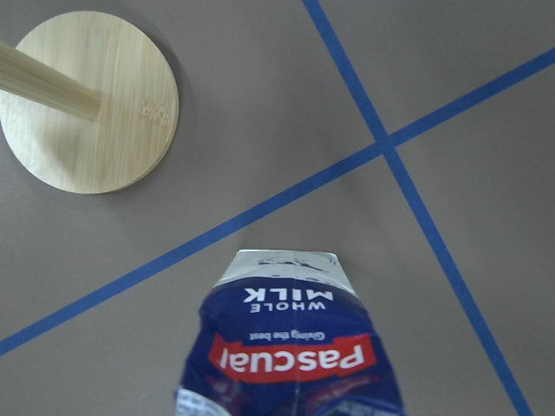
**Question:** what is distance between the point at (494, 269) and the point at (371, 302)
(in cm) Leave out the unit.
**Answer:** 9.3

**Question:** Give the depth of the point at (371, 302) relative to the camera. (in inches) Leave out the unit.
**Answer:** 11.7

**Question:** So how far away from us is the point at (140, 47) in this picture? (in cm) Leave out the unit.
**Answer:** 27.8

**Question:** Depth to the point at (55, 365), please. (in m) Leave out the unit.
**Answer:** 0.304

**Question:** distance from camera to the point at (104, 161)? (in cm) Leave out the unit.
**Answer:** 28.3

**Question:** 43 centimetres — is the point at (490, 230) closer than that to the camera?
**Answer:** yes

